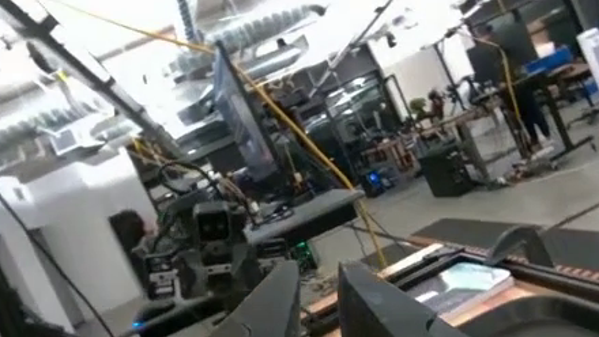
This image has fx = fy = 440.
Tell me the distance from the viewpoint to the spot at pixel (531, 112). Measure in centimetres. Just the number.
433.5

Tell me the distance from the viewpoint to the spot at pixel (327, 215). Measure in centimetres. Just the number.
121.5

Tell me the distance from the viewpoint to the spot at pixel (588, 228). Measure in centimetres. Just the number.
262.8

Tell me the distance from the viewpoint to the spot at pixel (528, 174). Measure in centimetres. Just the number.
423.6

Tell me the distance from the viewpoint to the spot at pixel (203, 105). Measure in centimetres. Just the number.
516.0

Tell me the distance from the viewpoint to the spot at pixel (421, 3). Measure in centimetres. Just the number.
565.2

